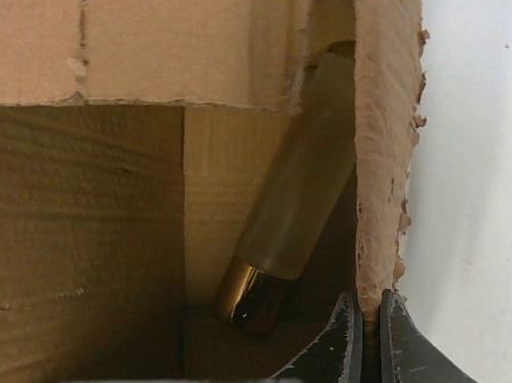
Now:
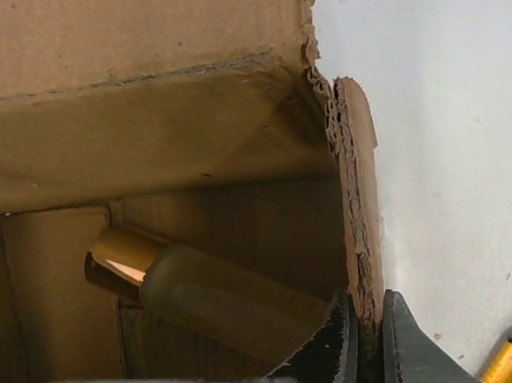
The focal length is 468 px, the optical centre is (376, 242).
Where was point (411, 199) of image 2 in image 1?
[441, 259]
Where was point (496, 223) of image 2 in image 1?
out of view
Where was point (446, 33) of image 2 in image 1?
[510, 94]
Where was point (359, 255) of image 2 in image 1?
moved
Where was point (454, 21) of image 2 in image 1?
out of view
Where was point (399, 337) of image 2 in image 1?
on the gripper
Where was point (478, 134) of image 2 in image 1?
out of view
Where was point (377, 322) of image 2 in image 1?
on the gripper
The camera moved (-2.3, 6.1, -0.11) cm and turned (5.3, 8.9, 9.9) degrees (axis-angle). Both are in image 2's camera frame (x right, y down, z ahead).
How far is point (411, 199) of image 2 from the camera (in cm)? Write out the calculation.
Same point in image 1: (441, 259)
Lens distortion: small
With the camera's turn undone = (441, 259) rotated by (-5.3, -8.9, -9.9) degrees = (374, 297)
Disparity in y = 297 − 199 = 98 px
Pixels from centre = 297 − 242 = 55 px
Depth = (focal length × move down − pixels from centre × move ahead) ÷ disparity = (468 × 6.1 − 55 × (-0.11)) ÷ 98 = (2854.8 − (-6.05)) ÷ 98 = 2860.85 ÷ 98 = 29.2 cm
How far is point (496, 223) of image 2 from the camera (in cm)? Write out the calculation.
Same point in image 1: out of view, so can't triangulate
Estimated depth ≈ 28.5 cm
